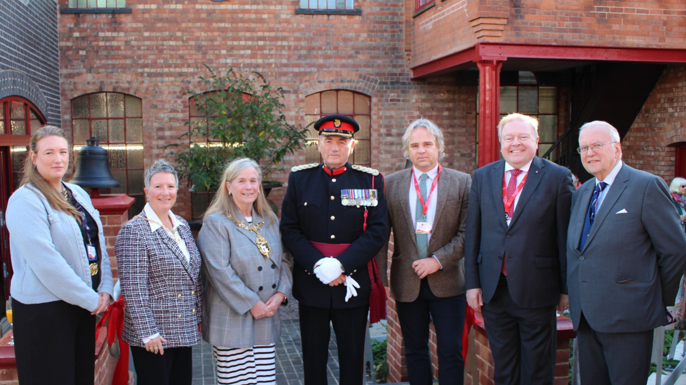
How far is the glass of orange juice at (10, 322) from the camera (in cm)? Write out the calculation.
Opposite edges: (9, 295), (11, 345)
True size ≈ 28.7 cm
Apparent size = √((11 - 9)² + (345 - 295)²) = 50 px
Focal length ≈ 550 px
Depth = focal length × true size / apparent size = 550 × 28.7 / 50 = 315.7 cm
